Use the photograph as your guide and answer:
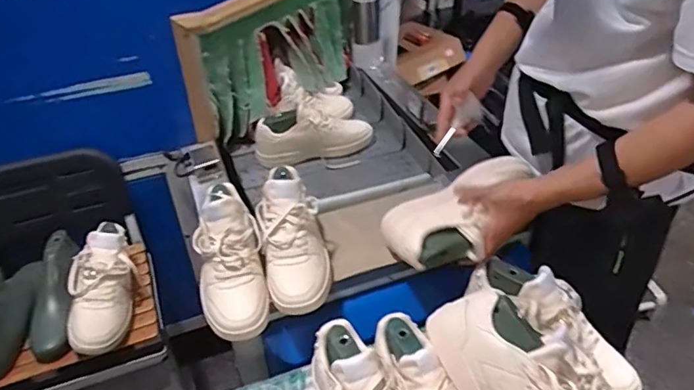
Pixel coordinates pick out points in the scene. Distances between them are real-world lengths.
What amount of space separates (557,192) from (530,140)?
0.402 feet

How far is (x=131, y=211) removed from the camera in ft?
3.850

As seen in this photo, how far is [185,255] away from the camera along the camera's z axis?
4.583ft

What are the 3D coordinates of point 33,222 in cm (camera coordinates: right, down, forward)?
(-65.9, 5.7, 109.2)

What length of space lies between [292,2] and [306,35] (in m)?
0.085

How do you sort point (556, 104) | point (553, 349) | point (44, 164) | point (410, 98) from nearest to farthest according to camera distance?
point (553, 349)
point (556, 104)
point (44, 164)
point (410, 98)

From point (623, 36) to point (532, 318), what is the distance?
0.391 m

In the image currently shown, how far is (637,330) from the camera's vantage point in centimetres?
169.0

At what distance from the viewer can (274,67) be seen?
1214 millimetres

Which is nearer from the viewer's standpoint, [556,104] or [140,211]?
[556,104]

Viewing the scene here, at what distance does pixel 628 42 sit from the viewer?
26.21 inches

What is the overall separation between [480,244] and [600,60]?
0.302 m

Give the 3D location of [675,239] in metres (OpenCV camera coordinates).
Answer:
(1.275, 0.172, 2.075)

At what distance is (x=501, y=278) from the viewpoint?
81.0 centimetres

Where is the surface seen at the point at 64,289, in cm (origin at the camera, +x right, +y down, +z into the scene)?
(-50.0, 16.7, 92.1)

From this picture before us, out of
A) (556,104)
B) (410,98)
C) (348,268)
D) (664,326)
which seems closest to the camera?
(556,104)

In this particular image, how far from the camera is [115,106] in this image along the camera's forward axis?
1116 mm

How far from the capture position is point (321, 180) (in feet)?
3.981

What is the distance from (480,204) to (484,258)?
0.082m

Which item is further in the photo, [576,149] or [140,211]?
[140,211]

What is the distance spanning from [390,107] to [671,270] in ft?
4.652

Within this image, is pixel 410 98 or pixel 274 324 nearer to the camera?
pixel 274 324

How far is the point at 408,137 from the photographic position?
48.04 inches
